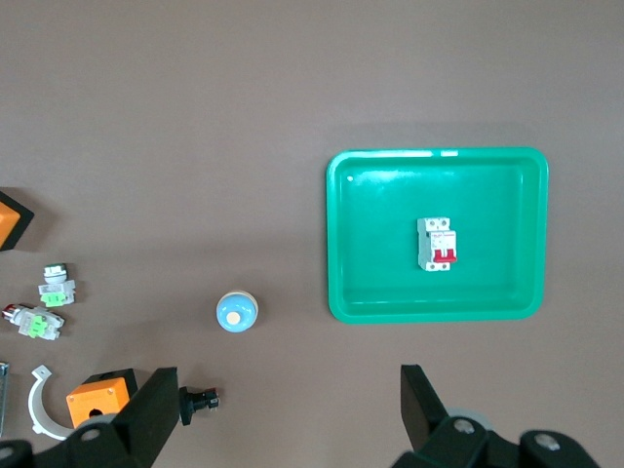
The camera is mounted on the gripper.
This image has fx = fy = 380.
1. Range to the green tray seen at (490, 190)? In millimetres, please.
Around 587 mm.
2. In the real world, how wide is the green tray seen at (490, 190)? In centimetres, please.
Approximately 33.3 cm.
